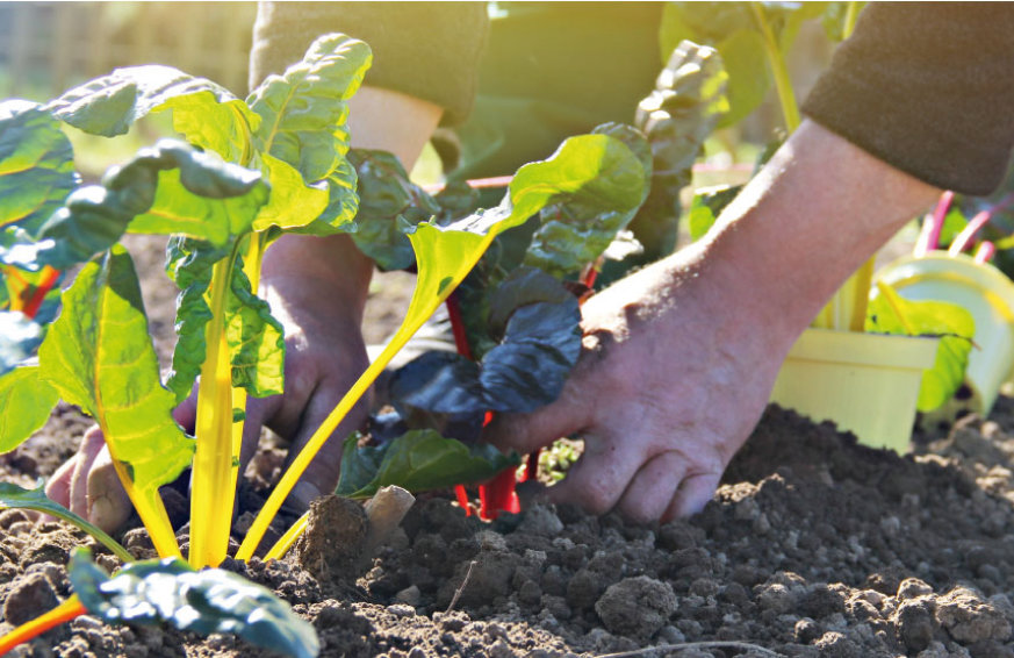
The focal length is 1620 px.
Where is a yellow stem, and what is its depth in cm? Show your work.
Location: (214, 437)
Opposite edges: (209, 565), (221, 260)
Size in pixels = √((221 − 209)² + (565 − 260)²) = 305 px
Actual size ≈ 13.8 cm
Depth = focal length × actual size / size in pixels = 1620 × 13.8 / 305 = 73.3 cm
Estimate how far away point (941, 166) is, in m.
0.93
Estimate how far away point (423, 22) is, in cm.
101.6
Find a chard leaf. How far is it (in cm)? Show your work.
Location: (120, 383)
Opposite edges: (83, 269), (173, 552)
Size in pixels = √((173 − 83)² + (552 − 269)²) = 297 px
Actual size ≈ 12.8 cm
Depth = focal length × actual size / size in pixels = 1620 × 12.8 / 297 = 69.8 cm
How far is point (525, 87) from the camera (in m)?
1.40
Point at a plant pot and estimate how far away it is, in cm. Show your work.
Location: (857, 383)
Opposite edges: (778, 372), (918, 391)
Size in pixels = √((918 − 778)² + (391 − 372)²) = 141 px
Actual size ≈ 9.5 cm
Depth = focal length × actual size / size in pixels = 1620 × 9.5 / 141 = 109.1 cm
